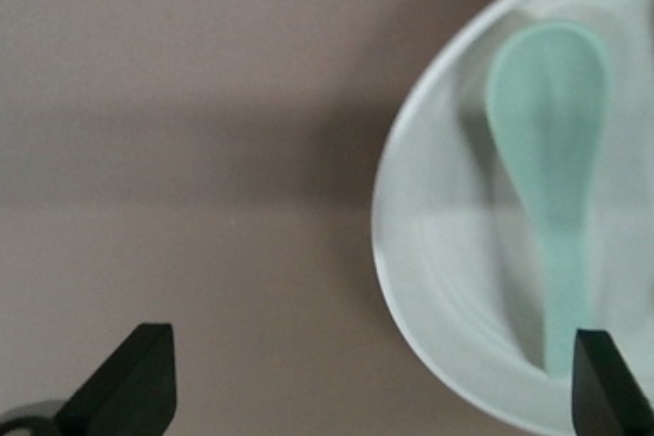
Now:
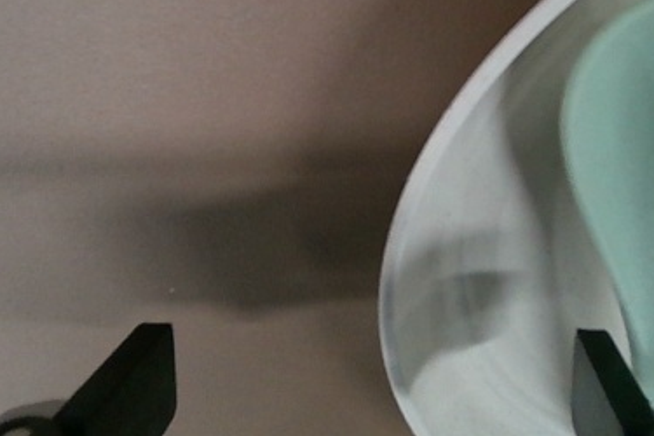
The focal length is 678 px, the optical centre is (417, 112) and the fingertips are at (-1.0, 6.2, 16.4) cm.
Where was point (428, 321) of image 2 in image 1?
[405, 238]
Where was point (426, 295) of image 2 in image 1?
[404, 220]
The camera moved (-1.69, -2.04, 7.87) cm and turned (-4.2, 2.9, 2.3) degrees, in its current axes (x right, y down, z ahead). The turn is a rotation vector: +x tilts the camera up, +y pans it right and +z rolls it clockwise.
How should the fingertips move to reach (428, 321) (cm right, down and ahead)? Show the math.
Same point in image 1: (405, 238)
Lens distortion: small
With the camera's turn undone = (405, 238) rotated by (4.2, -2.9, -2.3) degrees = (375, 188)
Shift in y = 188 − 321 = -133 px
Pixels from centre = 188 − 112 = 76 px
Depth = (focal length × move down − pixels from centre × move ahead) / shift = (678 × (-2.04) − 76 × 7.87) / (-133) = (-1383.12 − 598.12) / (-133) = -1981.24 / (-133) = 14.9 cm
Right of the camera = (x − centre x) × depth / focal length = (428 − 417) × 14.9 / 678 = 0.2 cm
Down from the camera = (y − centre y) × depth / focal length = (321 − 112) × 14.9 / 678 = 4.6 cm
From the fingertips = (right, down, depth) − fingertips = (0.2, 4.6, 14.9) − (-1.0, 6.2, 16.4) = (1.2, -1.6, -1.5) cm
If I closed now, would that point be between the fingertips? maybe
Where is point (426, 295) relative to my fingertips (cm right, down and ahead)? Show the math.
Same point in image 1: (404, 220)
Lens distortion: small
With the camera's turn undone = (404, 220) rotated by (4.2, -2.9, -2.3) degrees = (373, 171)
Shift in y = 171 − 295 = -124 px
Pixels from centre = 171 − 112 = 59 px
Depth = (focal length × move down − pixels from centre × move ahead) / shift = (678 × (-2.04) − 59 × 7.87) / (-124) = (-1383.12 − 464.33) / (-124) = -1847.45 / (-124) = 14.9 cm
Right of the camera = (x − centre x) × depth / focal length = (426 − 417) × 14.9 / 678 = 0.2 cm
Down from the camera = (y − centre y) × depth / focal length = (295 − 112) × 14.9 / 678 = 4.0 cm
From the fingertips = (right, down, depth) − fingertips = (0.2, 4.0, 14.9) − (-1.0, 6.2, 16.4) = (1.2, -2.2, -1.5) cm
If I closed now, would that point be between the fingertips? no
